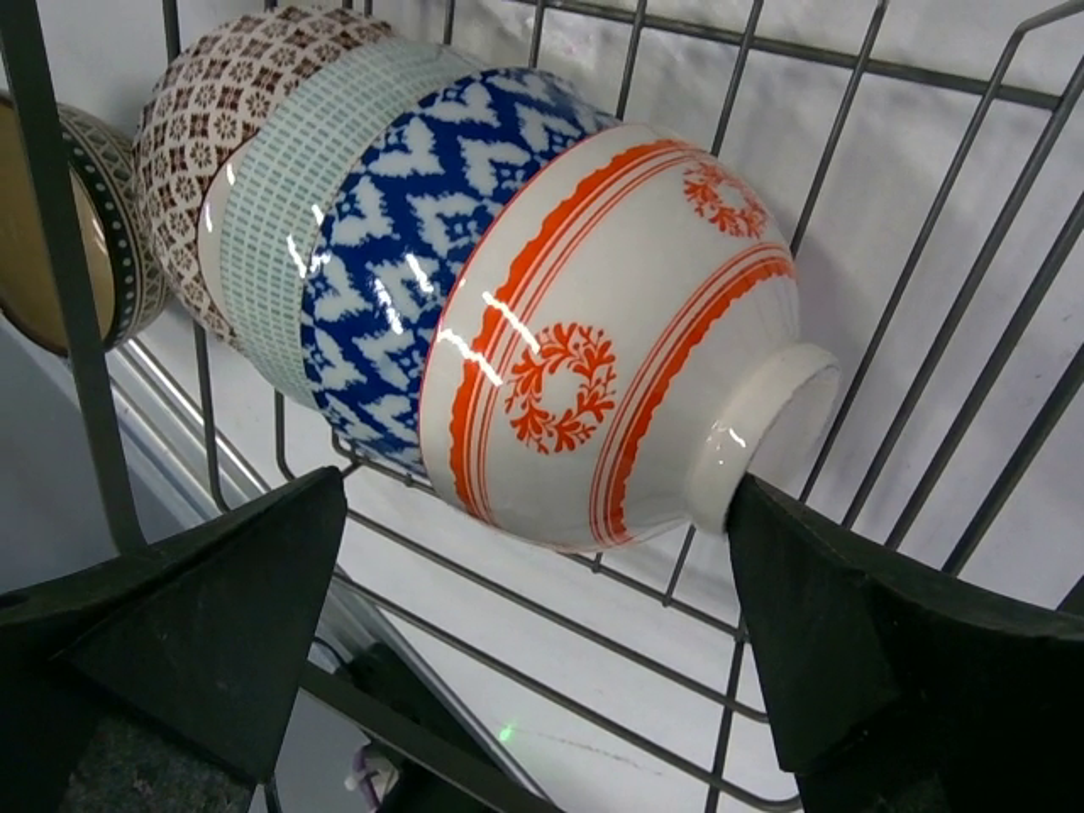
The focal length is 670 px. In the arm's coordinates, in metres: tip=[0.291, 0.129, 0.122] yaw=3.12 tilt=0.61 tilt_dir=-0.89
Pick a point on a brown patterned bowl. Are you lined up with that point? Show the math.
Brown patterned bowl: at (224, 85)
Going straight down, the gripper lands at: (531, 485)
Gap right in the picture ≈ -0.093 m
Gap up in the picture ≈ 0.083 m
Picture right, in the arm's axes = (cos(yaw), sin(yaw)) = (cos(3.12), sin(3.12)) = (-1.000, 0.022)
Picture up, in the arm's axes = (-sin(yaw), cos(yaw)) = (-0.022, -1.000)
Move = gap right * picture right + gap up * picture up = -0.093 * (-1.000, 0.022) + 0.083 * (-0.022, -1.000) = (0.091, -0.085) m
Target = tip + move = (0.291, 0.129) + (0.091, -0.085) = (0.382, 0.044) m
Length of the move = sqrt(0.091^2 + (-0.085)^2) = 0.125 m
Lined up (within 0.02 m)? 0.125 >= 0.02, so no
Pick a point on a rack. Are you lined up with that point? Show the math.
Rack: at (95, 407)
Going straight down, the gripper lands at: (531, 485)
Gap right in the picture ≈ -0.153 m
Gap up in the picture ≈ -0.008 m, ignoring height (the point only appears above the landing spot because of the viewpoint)
Picture right, in the arm's axes = (cos(yaw), sin(yaw)) = (cos(3.12), sin(3.12)) = (-1.000, 0.022)
Picture up, in the arm's axes = (-sin(yaw), cos(yaw)) = (-0.022, -1.000)
Move = gap right * picture right + gap up * picture up = -0.153 * (-1.000, 0.022) + (-0.008) * (-0.022, -1.000) = (0.153, 0.005) m
Target = tip + move = (0.291, 0.129) + (0.153, 0.005) = (0.444, 0.134) m
Length of the move = sqrt(0.153^2 + 0.005^2) = 0.153 m
Lined up (within 0.02 m)? 0.153 >= 0.02, so no
